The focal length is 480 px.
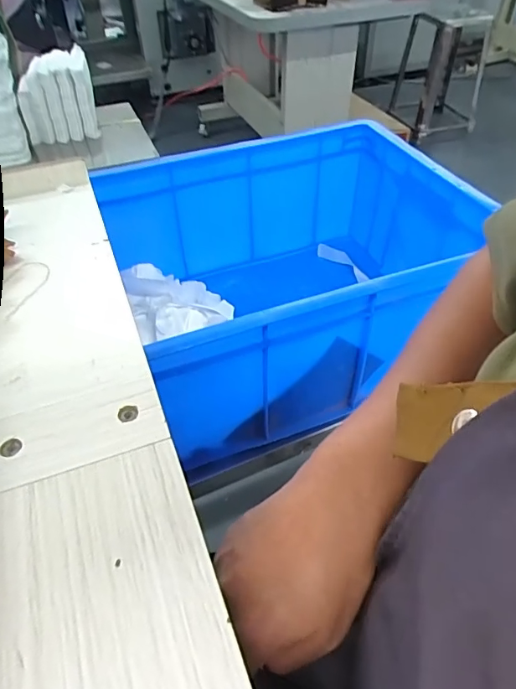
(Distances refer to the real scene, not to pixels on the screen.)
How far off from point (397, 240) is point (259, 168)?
0.758ft

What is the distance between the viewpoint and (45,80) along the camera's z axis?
135.9 cm

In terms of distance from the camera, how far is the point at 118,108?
61.38 inches

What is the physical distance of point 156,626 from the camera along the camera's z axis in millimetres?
213

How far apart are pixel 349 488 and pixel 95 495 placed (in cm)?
13.7

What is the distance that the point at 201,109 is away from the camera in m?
2.591

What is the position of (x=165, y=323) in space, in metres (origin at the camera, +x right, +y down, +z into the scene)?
(-0.117, -0.026, 0.613)

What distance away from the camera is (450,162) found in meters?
2.387

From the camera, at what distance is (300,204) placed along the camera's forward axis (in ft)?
2.536

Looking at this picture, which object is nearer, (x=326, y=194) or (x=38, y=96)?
(x=326, y=194)

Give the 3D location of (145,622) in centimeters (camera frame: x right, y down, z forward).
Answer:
(-5.0, 12.3, 21.5)

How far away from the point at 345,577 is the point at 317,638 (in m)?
0.034

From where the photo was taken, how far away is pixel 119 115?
5.069 feet

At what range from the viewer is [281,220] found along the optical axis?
781 millimetres

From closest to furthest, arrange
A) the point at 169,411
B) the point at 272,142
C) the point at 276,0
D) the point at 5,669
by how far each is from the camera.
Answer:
the point at 5,669 < the point at 169,411 < the point at 272,142 < the point at 276,0

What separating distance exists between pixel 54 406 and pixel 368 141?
61.4cm

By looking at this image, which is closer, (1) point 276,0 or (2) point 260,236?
(2) point 260,236

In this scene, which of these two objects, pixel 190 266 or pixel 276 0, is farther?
pixel 276 0

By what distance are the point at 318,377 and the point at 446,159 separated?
90.38 inches

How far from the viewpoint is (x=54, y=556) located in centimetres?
23.6

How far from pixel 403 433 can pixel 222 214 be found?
60.4 cm

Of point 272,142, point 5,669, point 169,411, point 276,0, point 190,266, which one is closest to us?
point 5,669

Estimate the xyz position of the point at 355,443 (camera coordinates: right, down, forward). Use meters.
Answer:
(0.055, 0.056, 0.275)
